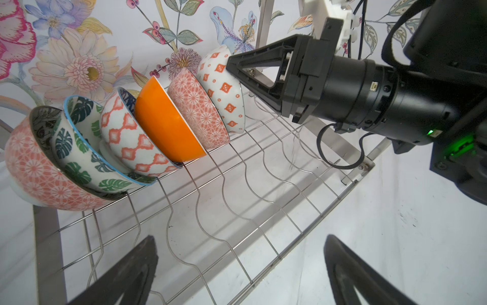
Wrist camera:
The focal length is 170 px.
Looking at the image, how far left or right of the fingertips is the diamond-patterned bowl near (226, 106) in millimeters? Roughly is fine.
left by 16 mm
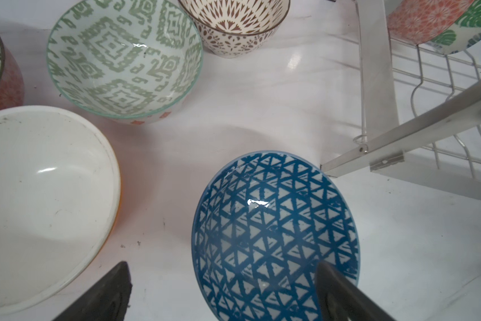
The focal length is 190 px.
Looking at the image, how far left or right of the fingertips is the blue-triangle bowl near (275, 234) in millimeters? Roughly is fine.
right by 48 mm
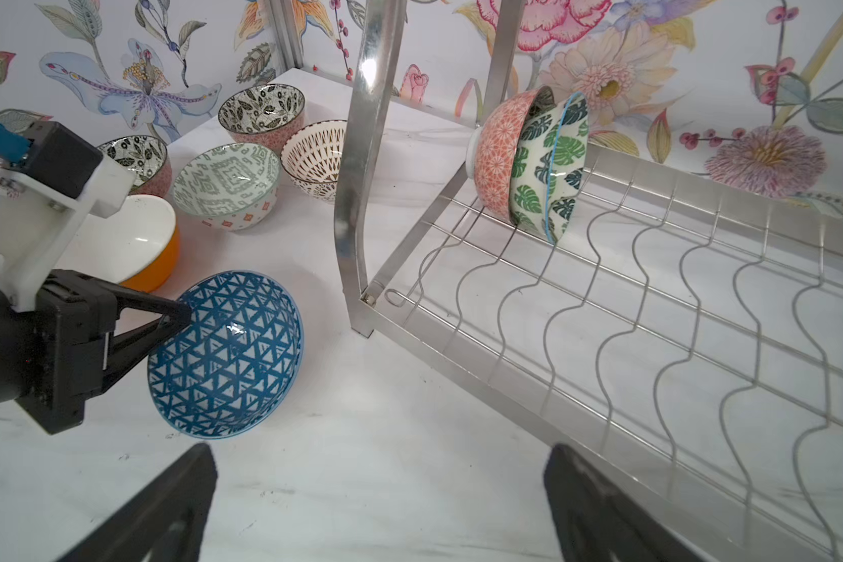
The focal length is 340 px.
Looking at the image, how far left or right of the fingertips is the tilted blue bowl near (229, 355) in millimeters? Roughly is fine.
left by 122 mm
